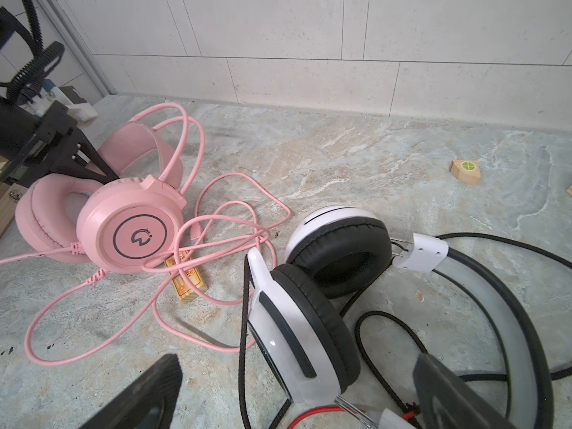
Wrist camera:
- What's the distance to the spot at pixel (63, 367) from the camera position?
a: 60.1 cm
b: 39.0 cm
c: 25.2 cm
d: 92.8 cm
- c
- Measure how far the spot at pixel (228, 327) and the spot at pixel (63, 367) are from each other.
a: 37.0 cm
b: 17.8 cm
c: 76.9 cm
d: 159.8 cm
- b
- Looking at this photo, is the spot at pixel (257, 378) or the spot at pixel (508, 237) farther from where the picture was taken?
a: the spot at pixel (257, 378)
b: the spot at pixel (508, 237)
- b
- What's the camera depth reading for the spot at pixel (363, 279)?
a: 23.4 cm
b: 7.3 cm
c: 13.1 cm
- a
- Determine the distance from the spot at pixel (363, 279) to the spot at pixel (508, 237).
a: 34.8 cm
b: 18.7 cm
- b
- How far away does the spot at pixel (453, 318) sit from the point where this was shot?
a: 22.4 cm
b: 13.9 cm
- a
